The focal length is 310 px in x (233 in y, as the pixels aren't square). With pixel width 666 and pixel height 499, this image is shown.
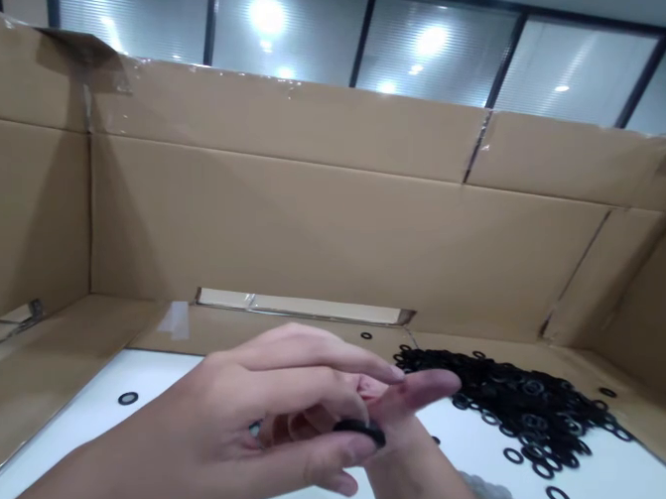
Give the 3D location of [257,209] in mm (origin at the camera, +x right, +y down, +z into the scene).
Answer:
(-153, -106, 613)

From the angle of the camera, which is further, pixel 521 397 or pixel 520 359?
pixel 520 359

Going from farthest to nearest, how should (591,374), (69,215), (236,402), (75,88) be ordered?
(591,374)
(69,215)
(75,88)
(236,402)

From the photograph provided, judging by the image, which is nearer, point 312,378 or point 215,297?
point 312,378

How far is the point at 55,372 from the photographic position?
0.449m

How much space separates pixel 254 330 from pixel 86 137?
0.590m

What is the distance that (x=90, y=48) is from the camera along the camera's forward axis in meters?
0.486

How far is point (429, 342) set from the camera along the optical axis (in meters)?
0.711

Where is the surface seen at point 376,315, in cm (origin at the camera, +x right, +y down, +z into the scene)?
(10.5, 21.9, 79.6)

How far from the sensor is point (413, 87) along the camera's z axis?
2.623m

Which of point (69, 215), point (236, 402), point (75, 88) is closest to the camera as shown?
point (236, 402)

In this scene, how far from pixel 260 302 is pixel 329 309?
17.3 centimetres

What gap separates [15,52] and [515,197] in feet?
2.878

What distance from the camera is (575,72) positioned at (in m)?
2.874

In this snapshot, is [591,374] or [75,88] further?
[591,374]

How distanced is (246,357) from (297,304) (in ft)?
2.127

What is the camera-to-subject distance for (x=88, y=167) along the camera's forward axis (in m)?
0.573

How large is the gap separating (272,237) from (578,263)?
2.190 feet

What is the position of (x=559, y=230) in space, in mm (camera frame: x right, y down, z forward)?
(472, -55, 682)

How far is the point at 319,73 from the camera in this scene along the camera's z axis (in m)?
2.278

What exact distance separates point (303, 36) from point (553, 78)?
256.8 cm

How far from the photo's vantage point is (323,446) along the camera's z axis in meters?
0.136

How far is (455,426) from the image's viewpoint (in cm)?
50.5
